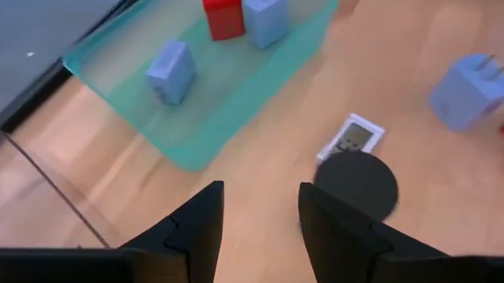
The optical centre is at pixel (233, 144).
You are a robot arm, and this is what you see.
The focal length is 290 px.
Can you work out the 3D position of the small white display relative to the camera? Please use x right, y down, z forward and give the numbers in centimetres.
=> (12.0, -0.8, 27.1)
